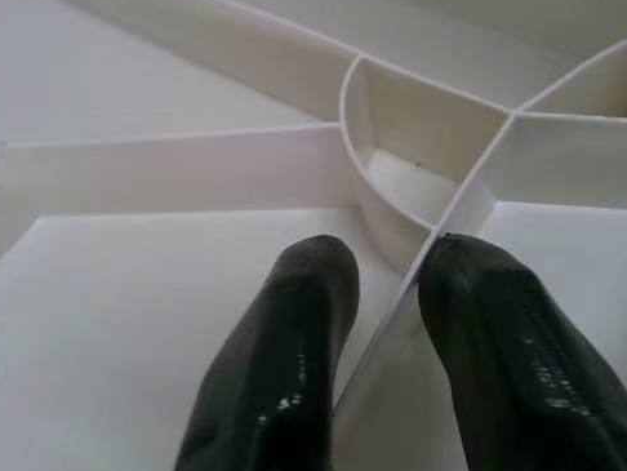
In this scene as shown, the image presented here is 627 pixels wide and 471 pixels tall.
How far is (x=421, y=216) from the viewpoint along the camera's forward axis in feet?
0.40

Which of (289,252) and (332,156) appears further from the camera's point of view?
(332,156)

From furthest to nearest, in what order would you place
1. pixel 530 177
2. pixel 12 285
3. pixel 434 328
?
pixel 12 285
pixel 530 177
pixel 434 328

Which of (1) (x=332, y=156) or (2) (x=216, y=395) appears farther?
(1) (x=332, y=156)

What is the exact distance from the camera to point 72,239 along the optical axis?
168 mm

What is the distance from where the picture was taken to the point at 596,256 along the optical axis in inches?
4.40

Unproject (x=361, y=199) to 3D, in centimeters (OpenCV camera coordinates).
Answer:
(1.2, -0.9, 12.9)

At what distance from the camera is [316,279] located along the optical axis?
7.6 cm

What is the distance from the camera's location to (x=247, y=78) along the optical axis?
0.589 ft

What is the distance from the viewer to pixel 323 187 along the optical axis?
0.440 feet

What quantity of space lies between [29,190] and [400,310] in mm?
133

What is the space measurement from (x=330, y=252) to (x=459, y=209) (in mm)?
38

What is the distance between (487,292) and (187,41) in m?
0.16

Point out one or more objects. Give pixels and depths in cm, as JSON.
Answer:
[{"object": "thin rib", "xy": [409, 280], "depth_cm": 9.4}]

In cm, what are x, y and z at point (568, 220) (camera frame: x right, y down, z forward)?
(5.8, -0.3, 11.6)

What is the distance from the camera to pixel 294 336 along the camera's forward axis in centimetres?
6.7

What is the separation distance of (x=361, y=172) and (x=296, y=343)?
6.0 centimetres

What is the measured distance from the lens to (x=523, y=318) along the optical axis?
2.52 inches
